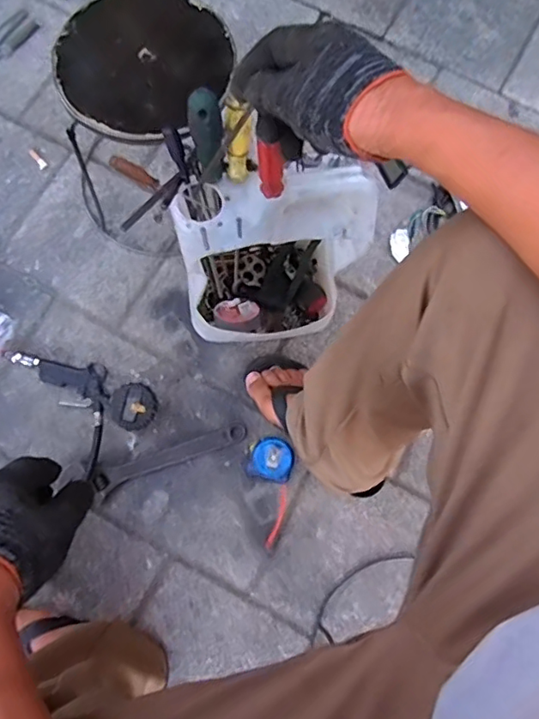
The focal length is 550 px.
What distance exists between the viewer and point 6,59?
38.43 inches

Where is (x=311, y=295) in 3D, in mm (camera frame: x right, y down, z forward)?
(67, -105, 899)

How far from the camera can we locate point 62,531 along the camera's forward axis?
15.17 inches

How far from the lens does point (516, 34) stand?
106.1 cm

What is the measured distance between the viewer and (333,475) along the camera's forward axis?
77.3 cm

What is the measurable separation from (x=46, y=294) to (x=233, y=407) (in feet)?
1.189

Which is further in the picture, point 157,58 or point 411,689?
point 157,58

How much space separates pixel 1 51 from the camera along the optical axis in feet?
3.200

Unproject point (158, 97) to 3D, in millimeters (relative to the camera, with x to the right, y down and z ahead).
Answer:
(-140, -330, 677)

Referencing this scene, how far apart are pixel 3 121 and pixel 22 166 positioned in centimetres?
9.9

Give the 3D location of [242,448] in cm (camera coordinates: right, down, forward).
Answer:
(-4.3, 13.7, 85.8)

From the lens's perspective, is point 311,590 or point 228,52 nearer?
point 228,52

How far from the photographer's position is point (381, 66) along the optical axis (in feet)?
1.226

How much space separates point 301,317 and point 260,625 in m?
0.464

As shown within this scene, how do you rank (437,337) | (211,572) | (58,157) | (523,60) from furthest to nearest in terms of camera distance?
(523,60), (58,157), (211,572), (437,337)

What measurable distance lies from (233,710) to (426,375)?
0.288m

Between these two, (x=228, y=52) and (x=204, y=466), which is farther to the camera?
(x=204, y=466)

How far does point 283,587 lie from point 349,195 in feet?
1.834

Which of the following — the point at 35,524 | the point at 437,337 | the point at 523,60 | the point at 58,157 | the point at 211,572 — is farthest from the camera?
the point at 523,60

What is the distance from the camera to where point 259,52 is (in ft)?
1.350

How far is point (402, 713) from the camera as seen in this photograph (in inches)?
14.78

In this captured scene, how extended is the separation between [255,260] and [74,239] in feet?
1.028

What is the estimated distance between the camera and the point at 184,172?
595 mm
